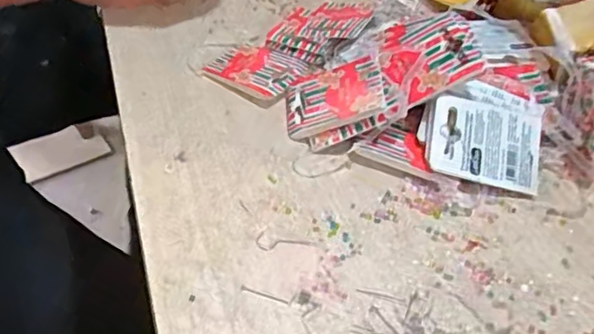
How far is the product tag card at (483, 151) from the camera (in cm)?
31.0
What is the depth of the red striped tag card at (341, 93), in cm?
33.6
